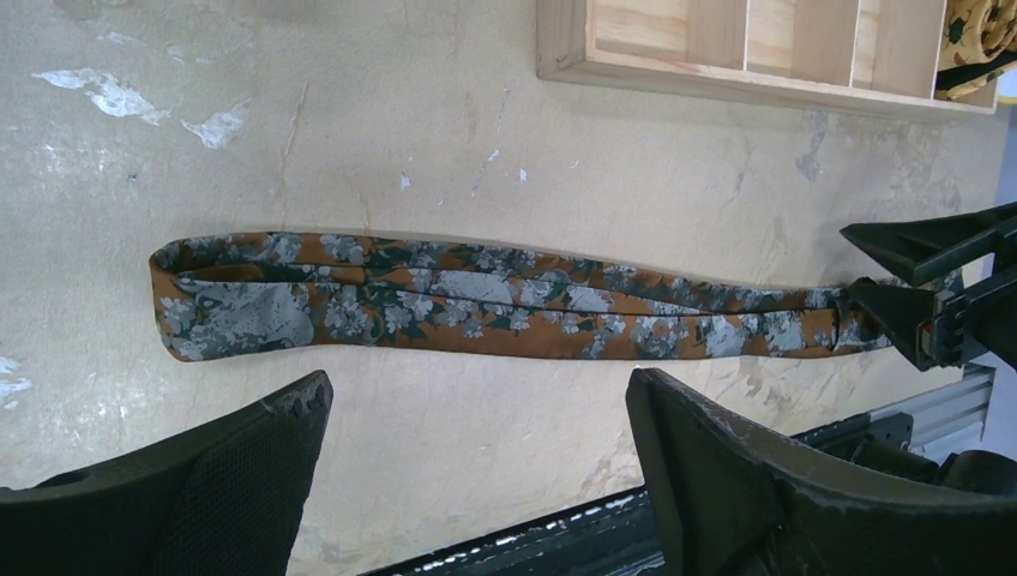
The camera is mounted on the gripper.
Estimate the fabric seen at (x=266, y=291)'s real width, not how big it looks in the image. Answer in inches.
2.5 inches
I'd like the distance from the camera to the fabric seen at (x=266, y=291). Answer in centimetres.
21.8 centimetres
